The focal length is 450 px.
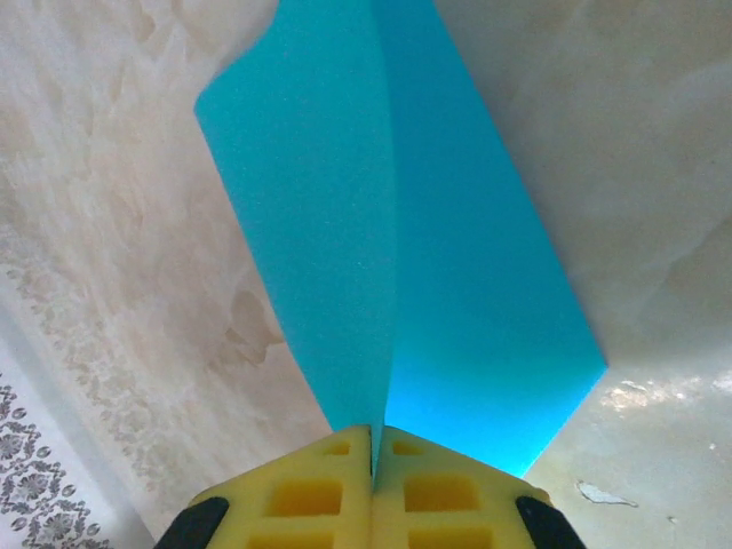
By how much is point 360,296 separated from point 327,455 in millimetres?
54

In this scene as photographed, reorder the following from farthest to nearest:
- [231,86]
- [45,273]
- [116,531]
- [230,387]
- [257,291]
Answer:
[116,531]
[45,273]
[230,387]
[257,291]
[231,86]

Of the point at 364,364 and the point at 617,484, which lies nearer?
the point at 617,484

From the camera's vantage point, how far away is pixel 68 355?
0.441m

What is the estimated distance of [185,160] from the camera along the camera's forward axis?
15.9cm

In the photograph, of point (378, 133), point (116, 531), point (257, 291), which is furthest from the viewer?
point (116, 531)

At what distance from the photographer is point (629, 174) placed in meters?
0.075

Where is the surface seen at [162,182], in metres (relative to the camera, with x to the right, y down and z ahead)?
(-0.080, -0.038, 0.176)

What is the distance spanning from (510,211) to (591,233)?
15 mm

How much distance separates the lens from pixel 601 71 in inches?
2.81

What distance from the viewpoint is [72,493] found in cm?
57.9

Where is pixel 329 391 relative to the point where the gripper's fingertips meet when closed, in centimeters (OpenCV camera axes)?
(-1.3, 0.4, 6.4)

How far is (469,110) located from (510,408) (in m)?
0.067

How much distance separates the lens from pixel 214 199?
0.158m

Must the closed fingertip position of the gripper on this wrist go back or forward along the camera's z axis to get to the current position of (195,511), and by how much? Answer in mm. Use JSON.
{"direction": "back", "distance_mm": 33}

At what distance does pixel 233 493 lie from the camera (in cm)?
6.5

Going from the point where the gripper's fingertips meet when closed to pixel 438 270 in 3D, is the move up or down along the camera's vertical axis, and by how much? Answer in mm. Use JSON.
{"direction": "up", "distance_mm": 37}

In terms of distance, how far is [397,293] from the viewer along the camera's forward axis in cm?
11.1

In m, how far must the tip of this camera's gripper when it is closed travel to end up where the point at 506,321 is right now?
0.040

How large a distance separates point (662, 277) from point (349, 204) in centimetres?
6.8

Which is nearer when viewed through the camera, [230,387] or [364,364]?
[364,364]

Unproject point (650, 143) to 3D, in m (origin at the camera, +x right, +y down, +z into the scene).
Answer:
(0.045, -0.022, 0.071)

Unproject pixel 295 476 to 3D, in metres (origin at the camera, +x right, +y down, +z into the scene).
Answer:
(-0.011, 0.031, 0.070)

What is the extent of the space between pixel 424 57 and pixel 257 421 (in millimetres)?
178

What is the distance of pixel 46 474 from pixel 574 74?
0.726 metres

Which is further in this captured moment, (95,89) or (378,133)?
(95,89)

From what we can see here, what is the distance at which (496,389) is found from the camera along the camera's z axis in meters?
0.104
